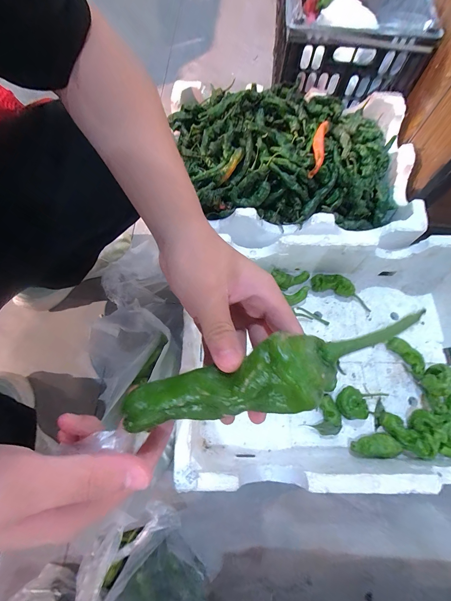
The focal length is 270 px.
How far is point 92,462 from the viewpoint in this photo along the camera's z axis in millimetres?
137

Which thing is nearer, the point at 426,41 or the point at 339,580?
the point at 339,580

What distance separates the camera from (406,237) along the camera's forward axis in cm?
57.3

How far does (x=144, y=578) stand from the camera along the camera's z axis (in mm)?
445

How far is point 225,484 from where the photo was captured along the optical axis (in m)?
0.398

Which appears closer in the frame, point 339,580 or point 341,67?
point 339,580

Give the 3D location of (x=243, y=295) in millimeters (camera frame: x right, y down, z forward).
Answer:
(13, -3, 196)

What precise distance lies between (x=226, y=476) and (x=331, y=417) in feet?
0.826

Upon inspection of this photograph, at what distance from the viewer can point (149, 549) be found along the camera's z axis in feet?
1.432

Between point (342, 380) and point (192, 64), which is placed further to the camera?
point (192, 64)

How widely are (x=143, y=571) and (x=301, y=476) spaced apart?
0.311 meters

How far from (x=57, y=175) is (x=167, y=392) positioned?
14.65 inches

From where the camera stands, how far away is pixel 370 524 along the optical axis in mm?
529

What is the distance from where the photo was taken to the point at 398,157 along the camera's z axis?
63.9 centimetres

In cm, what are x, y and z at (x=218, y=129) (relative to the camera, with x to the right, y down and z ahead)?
(-1.7, -38.7, 61.9)

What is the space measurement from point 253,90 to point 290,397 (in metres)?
0.747

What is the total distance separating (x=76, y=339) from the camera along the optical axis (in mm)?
603

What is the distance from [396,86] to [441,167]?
0.271 m

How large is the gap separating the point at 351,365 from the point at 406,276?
24.9 centimetres

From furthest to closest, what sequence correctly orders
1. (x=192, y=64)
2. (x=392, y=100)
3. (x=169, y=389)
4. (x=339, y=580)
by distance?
(x=192, y=64)
(x=392, y=100)
(x=339, y=580)
(x=169, y=389)

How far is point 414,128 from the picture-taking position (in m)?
0.673

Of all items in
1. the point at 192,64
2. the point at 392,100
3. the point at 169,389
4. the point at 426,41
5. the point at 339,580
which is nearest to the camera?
the point at 169,389

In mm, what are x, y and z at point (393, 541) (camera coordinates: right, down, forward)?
(321, 463, 523)
